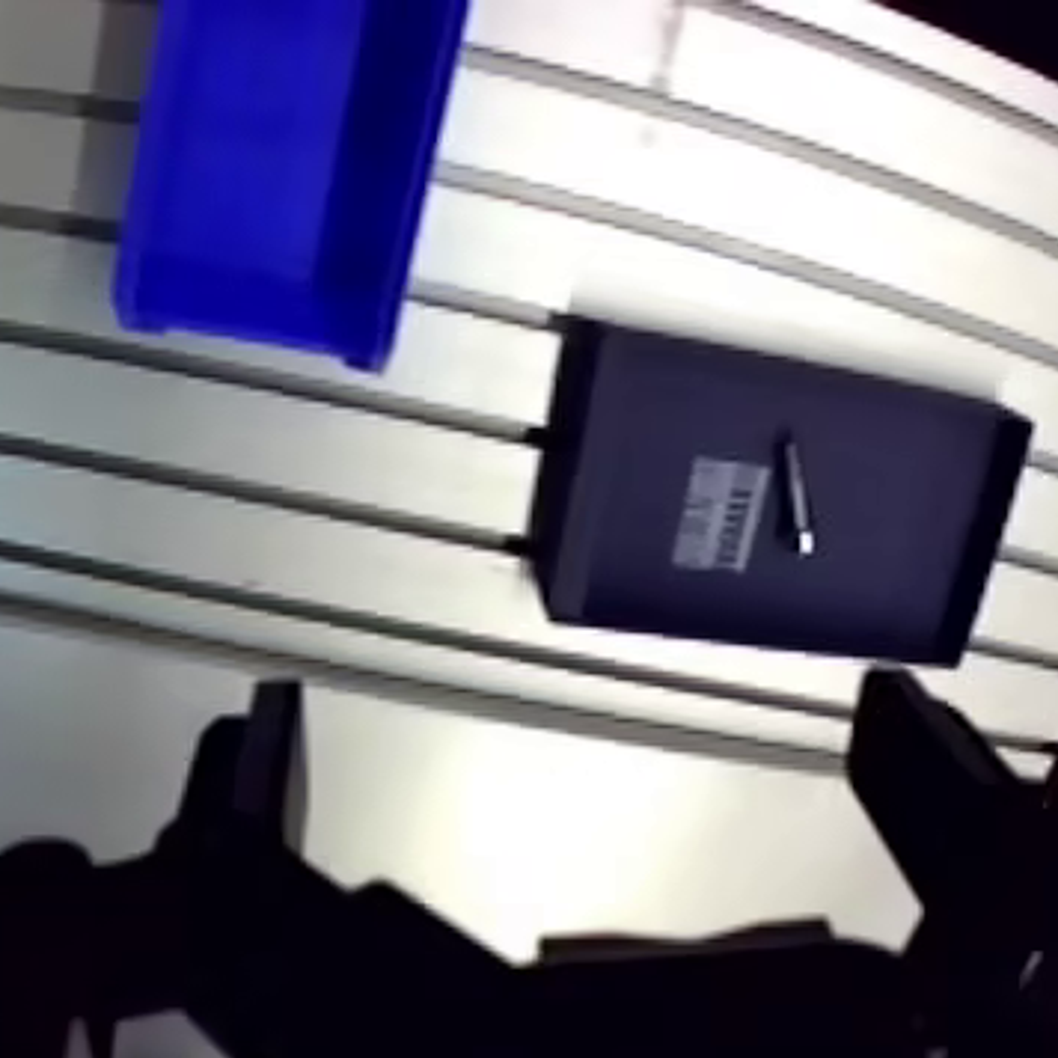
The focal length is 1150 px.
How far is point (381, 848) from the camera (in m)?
0.552
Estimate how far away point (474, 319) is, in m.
0.463
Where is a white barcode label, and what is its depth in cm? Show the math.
Position in the image: (726, 482)
Endpoints: (711, 568), (733, 460)
Apparent size = √((733 − 711)² + (568 − 460)²) = 110 px
Physical size ≈ 5.0 cm
Distance = focal length × physical size ÷ apparent size = 1150 × 5.0 ÷ 110 = 52.3 cm
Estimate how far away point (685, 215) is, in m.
0.446
